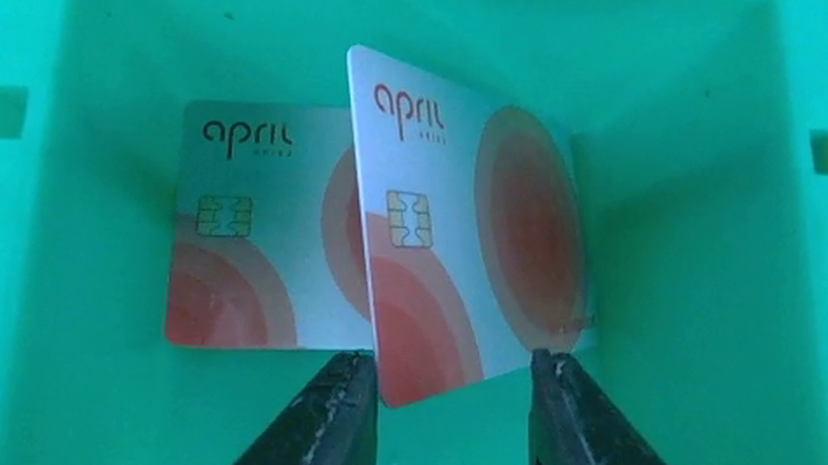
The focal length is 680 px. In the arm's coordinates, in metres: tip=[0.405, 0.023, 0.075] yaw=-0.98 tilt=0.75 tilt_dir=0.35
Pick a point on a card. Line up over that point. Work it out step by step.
Card: at (476, 262)
Spot straight below the gripper: (450, 391)
Error right in the image ≈ 0.008 m
Error up in the image ≈ 0.020 m
Image right, in the arm's axes = (cos(yaw), sin(yaw)) = (cos(-0.98), sin(-0.98)) = (0.557, -0.830)
Image up, in the arm's axes = (-sin(yaw), cos(yaw)) = (0.830, 0.557)
Move = error right × image right + error up × image up = 0.008 × (0.557, -0.830) + 0.020 × (0.830, 0.557) = (0.021, 0.005) m
New position = tip + move = (0.405, 0.023) + (0.021, 0.005) = (0.426, 0.028) m
Distance to move = √(0.021² + 0.005²) = 0.022 m
Lined up already (within 0.02 m)? 0.022 ≥ 0.02, so no
